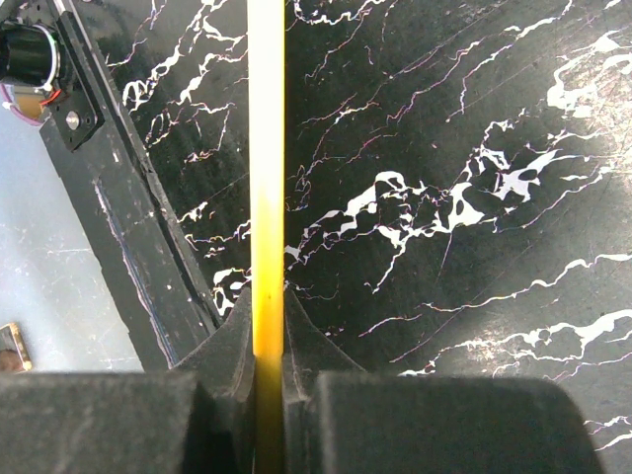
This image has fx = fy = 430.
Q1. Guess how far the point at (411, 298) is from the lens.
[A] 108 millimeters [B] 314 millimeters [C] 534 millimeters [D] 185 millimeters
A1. B

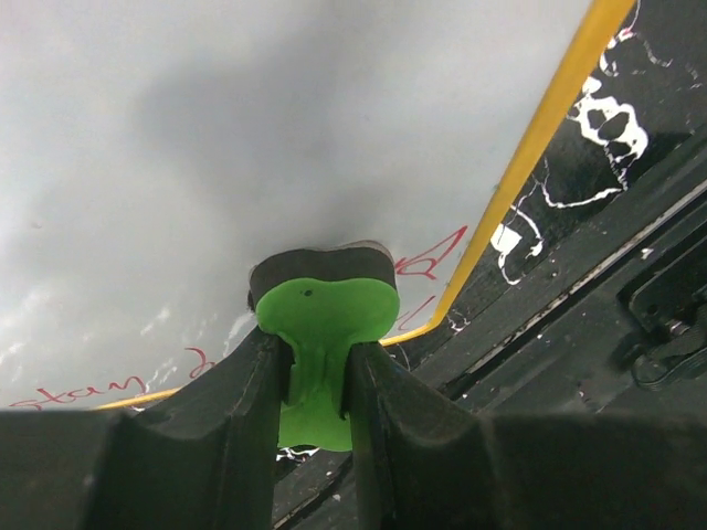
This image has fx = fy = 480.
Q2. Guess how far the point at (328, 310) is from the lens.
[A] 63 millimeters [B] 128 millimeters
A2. B

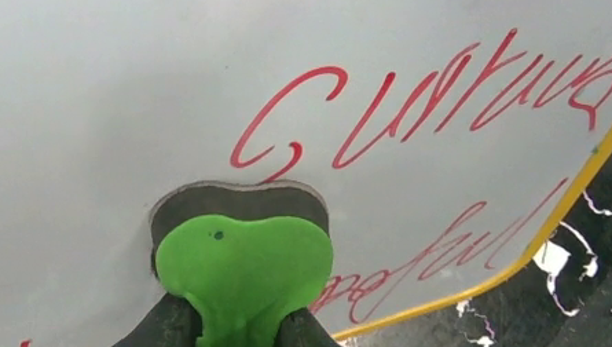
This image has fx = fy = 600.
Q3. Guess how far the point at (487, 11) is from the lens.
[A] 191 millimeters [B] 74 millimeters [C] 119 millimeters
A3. C

